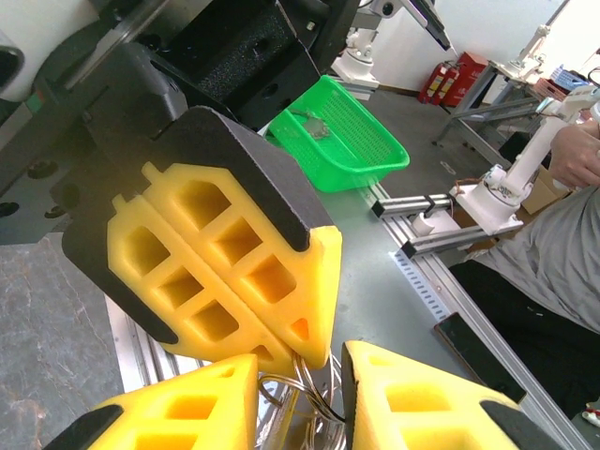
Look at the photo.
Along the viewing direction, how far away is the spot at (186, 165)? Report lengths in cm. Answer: 8.0
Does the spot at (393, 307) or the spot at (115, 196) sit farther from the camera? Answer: spot at (393, 307)
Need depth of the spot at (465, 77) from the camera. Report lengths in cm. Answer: 399.7
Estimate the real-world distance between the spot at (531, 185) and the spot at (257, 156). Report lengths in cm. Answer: 98.5
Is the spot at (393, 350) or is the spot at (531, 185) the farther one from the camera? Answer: spot at (531, 185)
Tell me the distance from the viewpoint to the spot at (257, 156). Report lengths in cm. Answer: 8.4
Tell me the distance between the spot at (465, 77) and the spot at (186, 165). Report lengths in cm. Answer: 463.4
